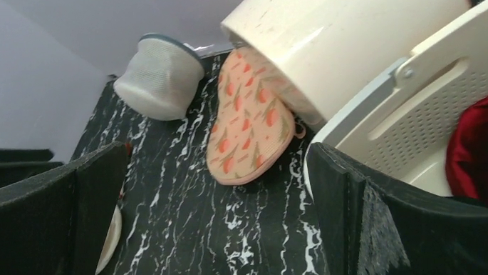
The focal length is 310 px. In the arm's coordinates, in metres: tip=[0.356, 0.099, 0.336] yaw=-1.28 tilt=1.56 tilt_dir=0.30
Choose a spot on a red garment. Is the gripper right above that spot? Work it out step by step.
Red garment: at (486, 145)
Where the gripper would land: (365, 270)
Offset right in the picture ≈ 0.163 m
Offset up in the picture ≈ 0.092 m
Picture right, in the arm's axes = (cos(yaw), sin(yaw)) = (cos(-1.28), sin(-1.28)) = (0.287, -0.958)
Picture up, in the arm's axes = (-sin(yaw), cos(yaw)) = (0.958, 0.287)
Move = offset right · picture right + offset up · picture up = 0.163 · (0.287, -0.958) + 0.092 · (0.958, 0.287) = (0.135, -0.130) m
Target = tip + move = (0.356, 0.099) + (0.135, -0.130) = (0.491, -0.031) m
Distance to move = √(0.135² + (-0.130)²) = 0.187 m
Lined up (within 0.02 m)? 0.187 ≥ 0.02, so no
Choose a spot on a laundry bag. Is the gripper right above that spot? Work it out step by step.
Laundry bag: at (248, 120)
Where the gripper would land: (365, 270)
Offset right in the picture ≈ -0.117 m
Offset up in the picture ≈ 0.239 m
Picture right, in the arm's axes = (cos(yaw), sin(yaw)) = (cos(-1.28), sin(-1.28)) = (0.287, -0.958)
Picture up, in the arm's axes = (-sin(yaw), cos(yaw)) = (0.958, 0.287)
Move = offset right · picture right + offset up · picture up = -0.117 · (0.287, -0.958) + 0.239 · (0.958, 0.287) = (0.195, 0.181) m
Target = tip + move = (0.356, 0.099) + (0.195, 0.181) = (0.551, 0.280) m
Distance to move = √(0.195² + 0.181²) = 0.266 m
Lined up (within 0.02 m)? 0.266 ≥ 0.02, so no
